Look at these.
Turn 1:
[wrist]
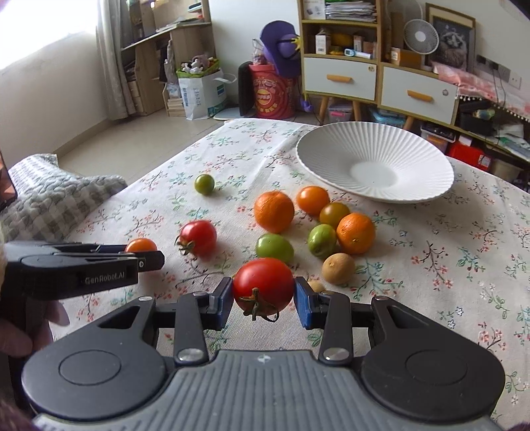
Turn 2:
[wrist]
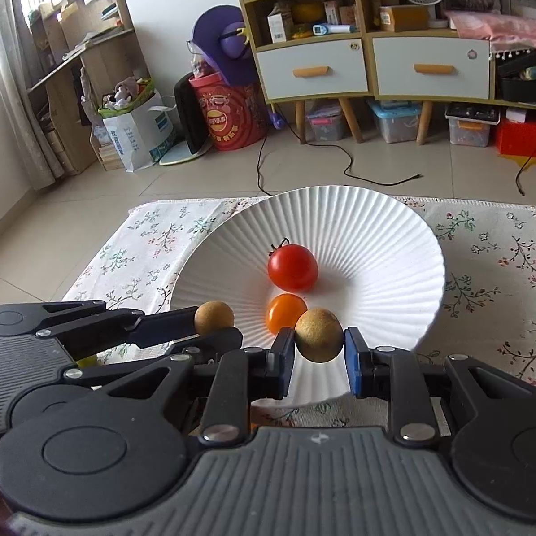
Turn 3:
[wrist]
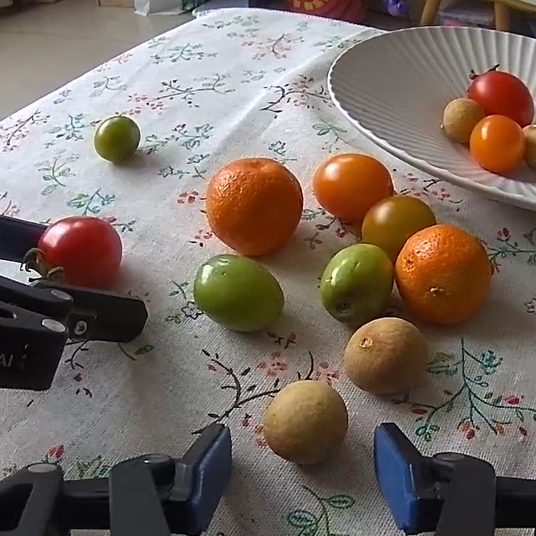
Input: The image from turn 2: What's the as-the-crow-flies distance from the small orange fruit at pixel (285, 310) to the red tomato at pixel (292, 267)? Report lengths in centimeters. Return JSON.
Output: {"result_cm": 4.1}
